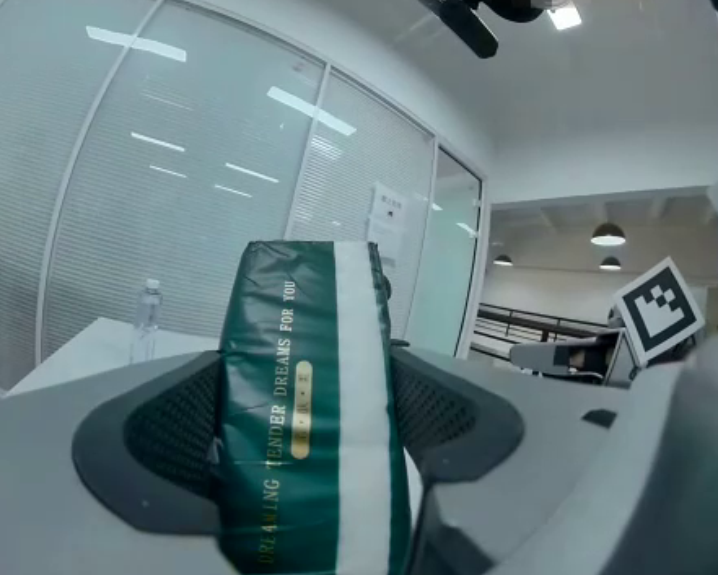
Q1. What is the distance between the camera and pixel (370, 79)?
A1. 1.379m.

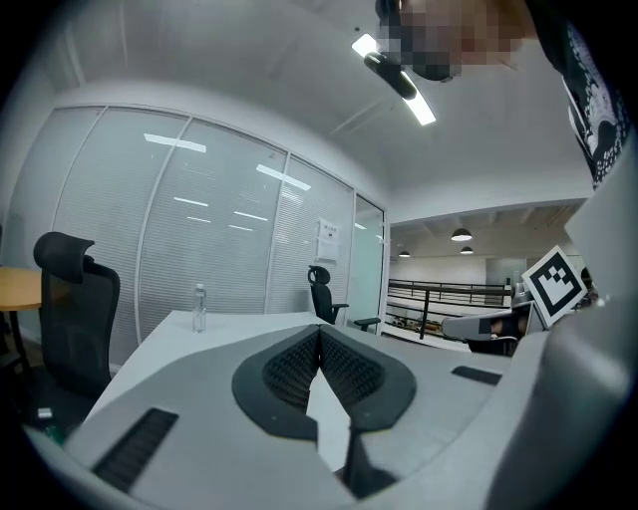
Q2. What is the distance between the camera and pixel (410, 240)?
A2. 5.479m.

